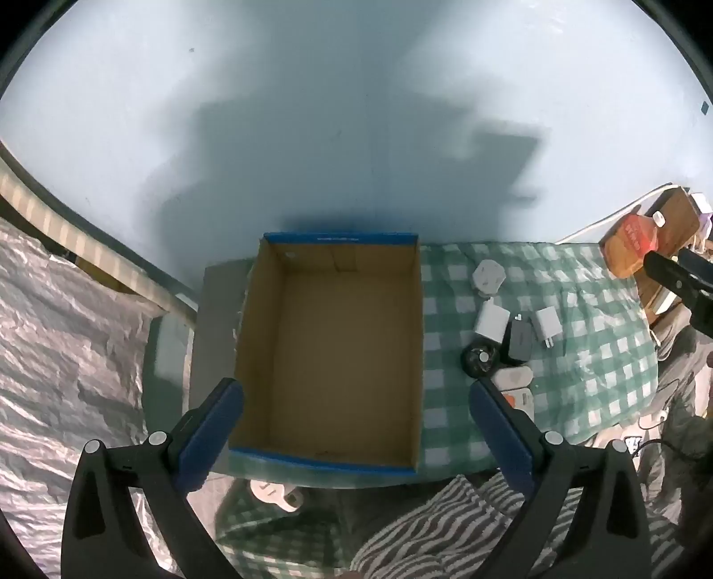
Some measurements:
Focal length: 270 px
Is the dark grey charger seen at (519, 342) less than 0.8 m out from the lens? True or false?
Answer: True
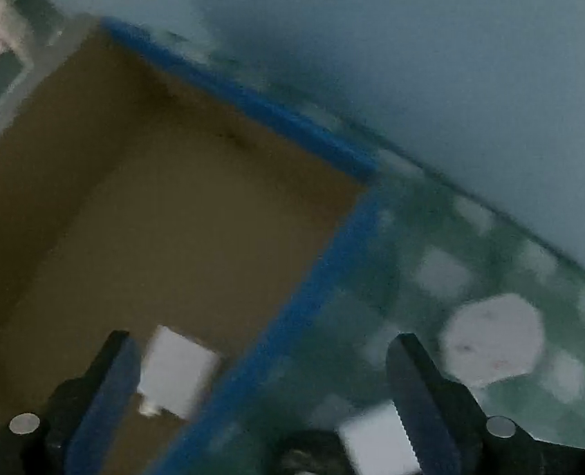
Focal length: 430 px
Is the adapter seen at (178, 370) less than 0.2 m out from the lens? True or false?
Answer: False
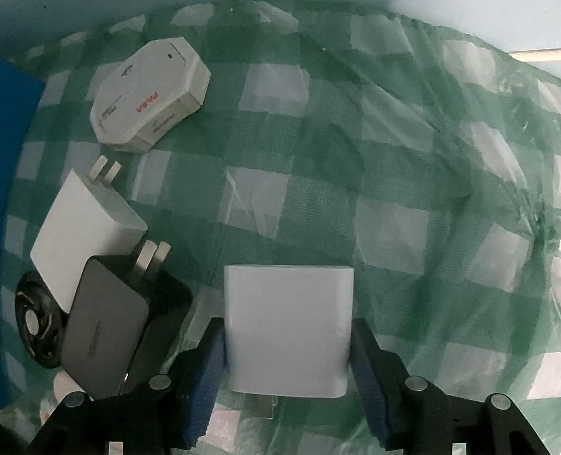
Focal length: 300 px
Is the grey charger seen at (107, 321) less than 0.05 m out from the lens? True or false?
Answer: False
